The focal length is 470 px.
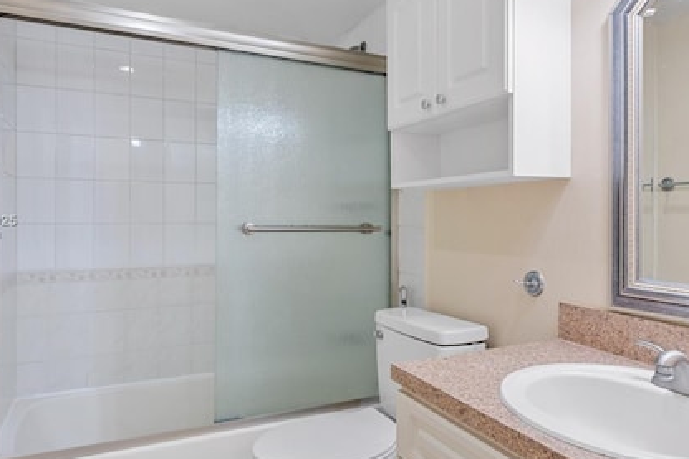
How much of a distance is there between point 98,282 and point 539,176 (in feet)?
7.25

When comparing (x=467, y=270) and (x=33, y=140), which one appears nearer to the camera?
(x=467, y=270)

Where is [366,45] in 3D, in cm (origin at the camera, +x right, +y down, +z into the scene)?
(11, -92, 233)

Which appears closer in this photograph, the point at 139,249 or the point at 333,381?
the point at 333,381

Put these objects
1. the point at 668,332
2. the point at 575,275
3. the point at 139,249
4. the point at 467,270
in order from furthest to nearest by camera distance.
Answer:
the point at 139,249, the point at 467,270, the point at 575,275, the point at 668,332

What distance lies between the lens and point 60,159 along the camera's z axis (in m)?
2.33

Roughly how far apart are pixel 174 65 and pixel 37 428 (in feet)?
6.41

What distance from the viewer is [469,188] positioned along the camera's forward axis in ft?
5.57

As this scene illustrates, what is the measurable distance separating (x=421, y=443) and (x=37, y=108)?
2.35m

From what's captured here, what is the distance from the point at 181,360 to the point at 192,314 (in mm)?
260

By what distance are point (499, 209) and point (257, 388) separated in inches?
46.5

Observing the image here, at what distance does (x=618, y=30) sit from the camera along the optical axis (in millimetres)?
1202

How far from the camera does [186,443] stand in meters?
1.70

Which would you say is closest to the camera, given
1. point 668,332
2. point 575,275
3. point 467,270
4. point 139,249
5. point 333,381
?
point 668,332

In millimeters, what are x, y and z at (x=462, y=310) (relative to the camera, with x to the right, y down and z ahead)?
(435, 298, 1742)

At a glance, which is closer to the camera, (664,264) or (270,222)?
(664,264)

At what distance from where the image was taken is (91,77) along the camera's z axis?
93.7 inches

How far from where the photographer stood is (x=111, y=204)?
2.47 m

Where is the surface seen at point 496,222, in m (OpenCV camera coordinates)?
(0.51, -0.02, 1.60)

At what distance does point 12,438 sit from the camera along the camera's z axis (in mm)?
1879

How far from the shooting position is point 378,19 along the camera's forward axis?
227cm

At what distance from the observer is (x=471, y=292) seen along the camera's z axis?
1706mm

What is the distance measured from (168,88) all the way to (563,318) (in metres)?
2.26
